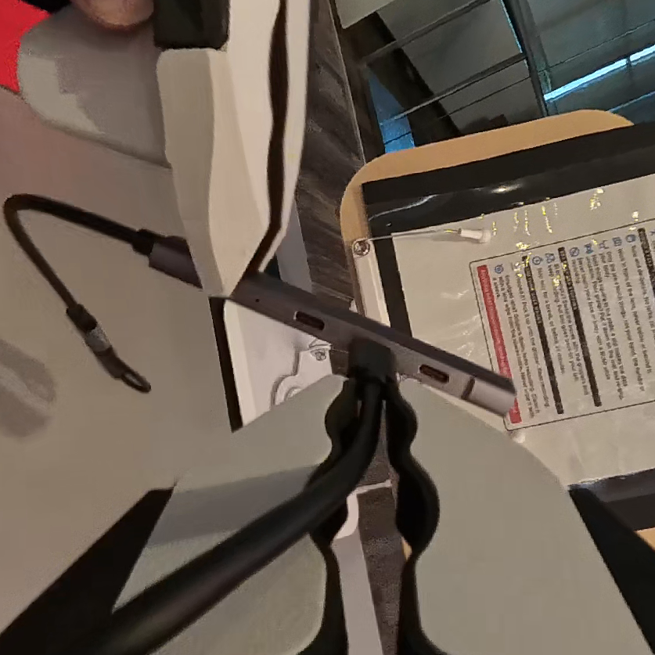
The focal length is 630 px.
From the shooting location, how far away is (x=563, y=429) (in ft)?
1.39

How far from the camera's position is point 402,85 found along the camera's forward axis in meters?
4.49

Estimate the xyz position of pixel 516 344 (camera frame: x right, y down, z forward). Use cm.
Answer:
(13.7, 1.6, 44.4)

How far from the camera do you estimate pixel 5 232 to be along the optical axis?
1.258 feet

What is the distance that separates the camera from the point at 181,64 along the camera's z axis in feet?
0.47

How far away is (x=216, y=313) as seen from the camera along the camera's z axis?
0.53 meters

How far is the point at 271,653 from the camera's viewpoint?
0.07m

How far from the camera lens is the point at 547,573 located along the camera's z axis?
0.07 meters

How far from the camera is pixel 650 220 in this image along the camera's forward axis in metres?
0.45

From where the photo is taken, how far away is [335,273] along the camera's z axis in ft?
8.47
